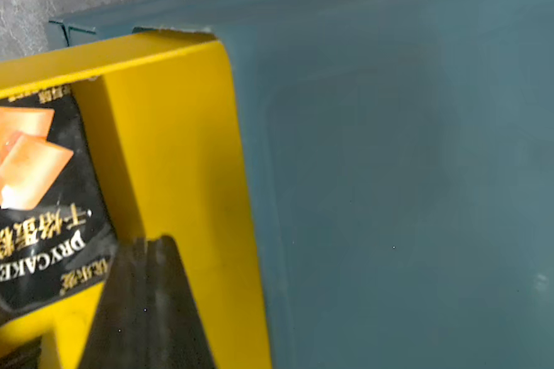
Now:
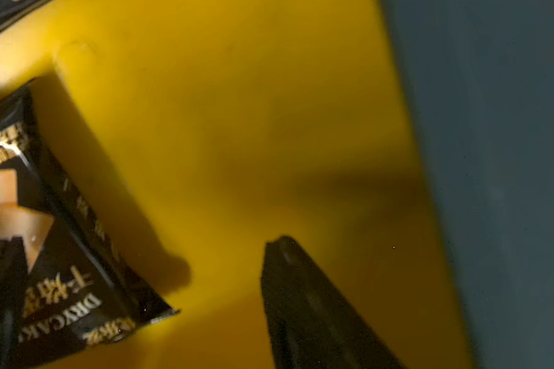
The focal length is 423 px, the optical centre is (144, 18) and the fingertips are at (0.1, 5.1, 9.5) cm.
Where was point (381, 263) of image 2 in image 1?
out of view
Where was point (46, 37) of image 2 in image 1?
[58, 310]
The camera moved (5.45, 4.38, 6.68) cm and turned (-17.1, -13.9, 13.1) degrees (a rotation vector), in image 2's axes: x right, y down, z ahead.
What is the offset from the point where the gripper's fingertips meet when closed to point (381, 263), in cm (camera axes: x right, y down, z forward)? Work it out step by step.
Same point in image 1: out of view, so can't triangulate
Depth ≈ 12.0 cm
Right of the camera ≈ 6.7 cm
Down from the camera ≈ 6.5 cm
From the fingertips = (right, down, depth) - fingertips = (6.7, 6.5, 12.0) - (0.1, 5.1, 9.5) = (6.6, 1.4, 2.5) cm
Would the fingertips close on that exact spot? no
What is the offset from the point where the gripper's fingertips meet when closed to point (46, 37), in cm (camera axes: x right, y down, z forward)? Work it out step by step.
Same point in image 1: (58, 310)
Lens distortion: small
With the camera's turn undone = (58, 310) rotated by (17.1, 13.9, -13.1) degrees = (212, 151)
Disparity in x = 212 - 46 = 166 px
Pixels from centre = 212 - 144 = 68 px
Depth = (focal length * move right - pixels from centre * move ahead) / disparity = (423 * 5.45 - 68 * 6.68) / 166 = (2305.35 - 454.24) / 166 = 1851.11 / 166 = 11.2 cm
Right of the camera = (x - centre x) * depth / focal length = (46 - 144) * 11.2 / 423 = -2.6 cm
Down from the camera = (y - centre y) * depth / focal length = (37 - 18) * 11.2 / 423 = 0.5 cm
From the fingertips = (right, down, depth) - fingertips = (-2.6, 0.5, 11.2) - (0.1, 5.1, 9.5) = (-2.7, -4.6, 1.7) cm
Would the fingertips close on that exact spot? no
